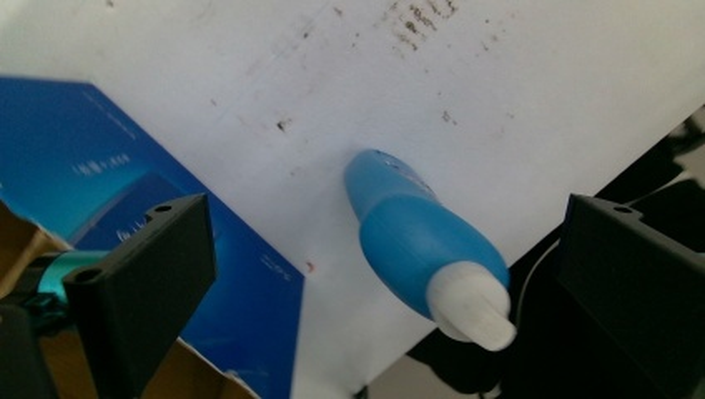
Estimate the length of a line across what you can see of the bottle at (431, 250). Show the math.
Real size ≈ 5.0 cm
Opposite edges: (392, 293), (461, 218)
Apparent size = √((461 − 392)² + (293 − 218)²) = 102 px
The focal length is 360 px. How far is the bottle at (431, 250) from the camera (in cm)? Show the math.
Distance = focal length × real size ÷ apparent size = 360 × 5.0 ÷ 102 = 17.6 cm
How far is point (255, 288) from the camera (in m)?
0.262
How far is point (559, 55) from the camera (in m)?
0.310
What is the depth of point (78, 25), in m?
0.277
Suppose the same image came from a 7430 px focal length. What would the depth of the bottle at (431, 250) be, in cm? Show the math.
Distance = focal length × real size ÷ apparent size = 7430 × 5.0 ÷ 102 = 364.2 cm
